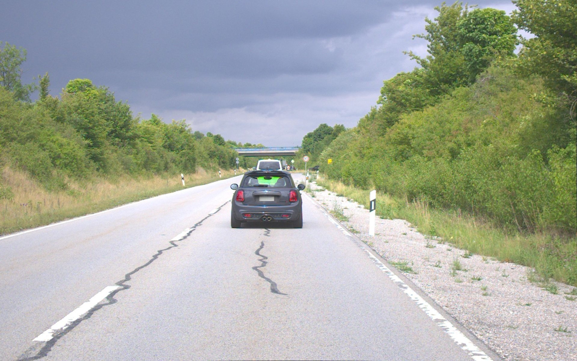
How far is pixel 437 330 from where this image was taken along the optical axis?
9566 mm

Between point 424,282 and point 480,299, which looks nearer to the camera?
point 480,299

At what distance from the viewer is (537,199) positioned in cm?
2193

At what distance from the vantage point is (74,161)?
5339cm

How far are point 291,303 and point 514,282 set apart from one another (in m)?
4.97

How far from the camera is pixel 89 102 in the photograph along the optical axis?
207ft

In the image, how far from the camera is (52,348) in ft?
28.2

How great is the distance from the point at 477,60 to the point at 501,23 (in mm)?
2151

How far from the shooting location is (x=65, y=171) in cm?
4997

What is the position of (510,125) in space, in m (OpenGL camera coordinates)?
(7.67, 1.74, -35.28)

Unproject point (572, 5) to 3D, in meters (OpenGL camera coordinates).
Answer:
(6.45, 3.85, -23.27)

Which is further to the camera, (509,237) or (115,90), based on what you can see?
(115,90)

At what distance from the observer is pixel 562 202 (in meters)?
20.1

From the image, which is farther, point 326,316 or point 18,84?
point 18,84

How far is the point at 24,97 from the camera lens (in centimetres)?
5209

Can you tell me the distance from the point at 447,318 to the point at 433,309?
685mm

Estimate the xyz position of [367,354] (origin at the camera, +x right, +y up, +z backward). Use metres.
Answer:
(0.66, -1.42, -8.29)

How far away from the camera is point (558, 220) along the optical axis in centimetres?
2095

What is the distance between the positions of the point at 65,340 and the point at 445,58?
50.9 m

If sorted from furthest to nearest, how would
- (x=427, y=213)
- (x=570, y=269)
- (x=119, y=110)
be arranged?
(x=119, y=110), (x=427, y=213), (x=570, y=269)

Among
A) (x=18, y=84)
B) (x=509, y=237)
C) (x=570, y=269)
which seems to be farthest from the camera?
(x=18, y=84)

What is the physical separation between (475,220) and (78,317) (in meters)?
19.0

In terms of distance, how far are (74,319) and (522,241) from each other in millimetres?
12808
